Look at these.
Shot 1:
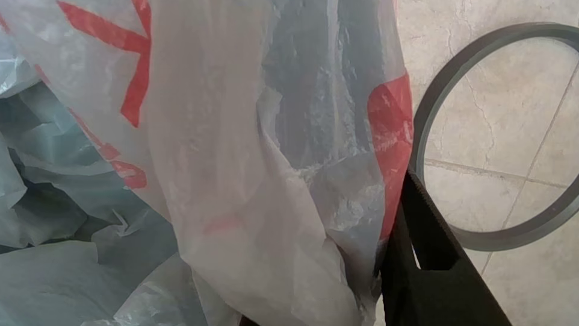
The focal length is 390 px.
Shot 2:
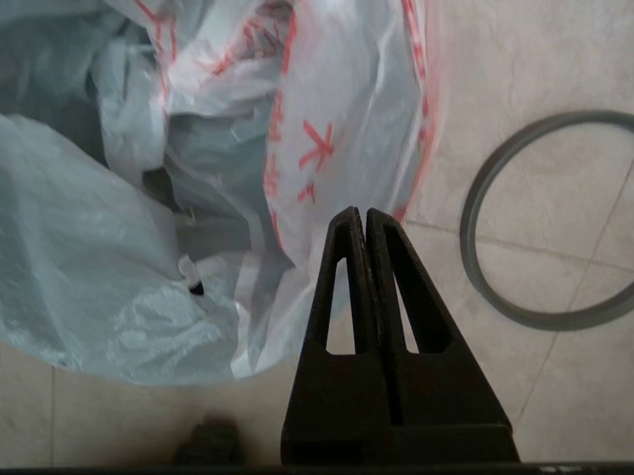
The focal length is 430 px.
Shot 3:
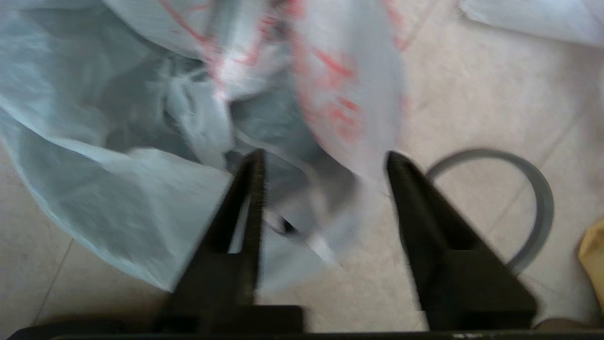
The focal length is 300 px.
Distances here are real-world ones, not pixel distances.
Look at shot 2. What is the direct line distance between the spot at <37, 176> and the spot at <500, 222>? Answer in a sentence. A string stretched from the spot at <37, 176> to the spot at <500, 222> would measure 428 millimeters.
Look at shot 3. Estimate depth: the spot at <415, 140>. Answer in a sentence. The camera's distance to the spot at <415, 140> comes out to 468 millimeters.
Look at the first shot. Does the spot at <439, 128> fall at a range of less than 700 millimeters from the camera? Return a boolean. True
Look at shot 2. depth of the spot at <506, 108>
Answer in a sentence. The camera sees the spot at <506, 108> at a depth of 420 millimeters.
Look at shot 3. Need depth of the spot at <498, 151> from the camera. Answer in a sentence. The z-distance from the camera to the spot at <498, 151> is 471 millimeters.
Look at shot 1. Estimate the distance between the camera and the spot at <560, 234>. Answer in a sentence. The spot at <560, 234> lies at roughly 464 millimeters from the camera.
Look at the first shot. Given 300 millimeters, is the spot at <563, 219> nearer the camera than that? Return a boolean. False
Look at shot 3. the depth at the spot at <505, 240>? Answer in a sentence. Measured from the camera, the spot at <505, 240> is 529 millimeters away.
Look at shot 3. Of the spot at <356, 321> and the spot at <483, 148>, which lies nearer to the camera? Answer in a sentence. Of the spot at <356, 321> and the spot at <483, 148>, the one in front from the camera's view is the spot at <483, 148>.
